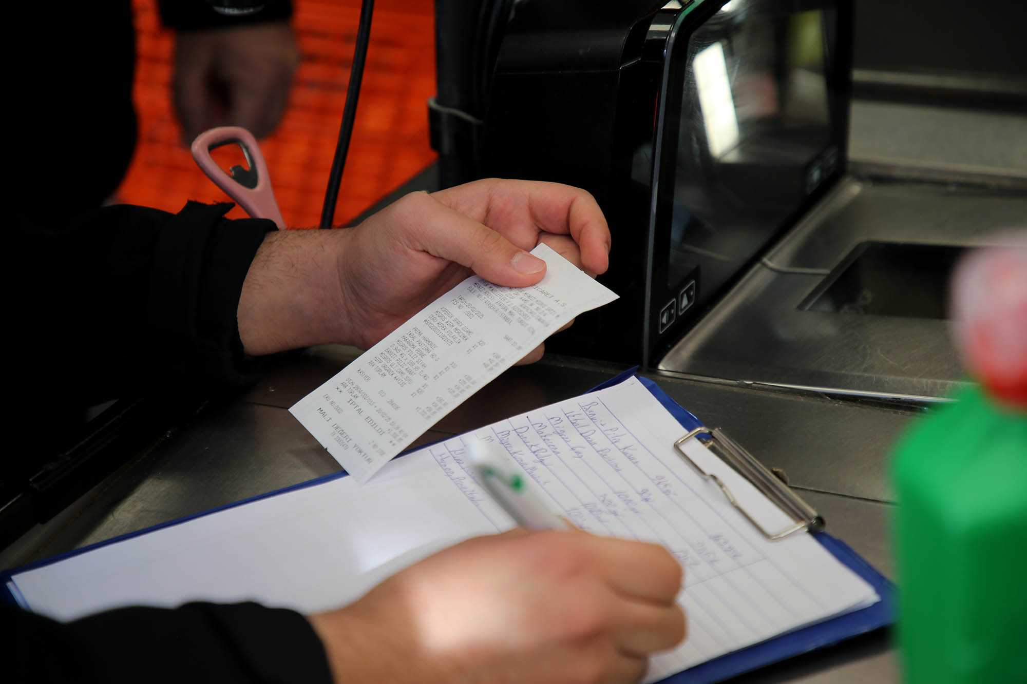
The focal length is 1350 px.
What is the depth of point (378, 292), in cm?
64.7
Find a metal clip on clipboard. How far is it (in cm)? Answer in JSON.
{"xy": [757, 481], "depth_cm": 51.5}
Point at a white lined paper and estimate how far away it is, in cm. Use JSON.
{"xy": [448, 507], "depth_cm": 52.6}
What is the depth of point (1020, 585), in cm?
31.7
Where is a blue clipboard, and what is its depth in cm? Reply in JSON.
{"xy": [797, 636], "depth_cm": 44.7}
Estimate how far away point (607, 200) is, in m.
0.623
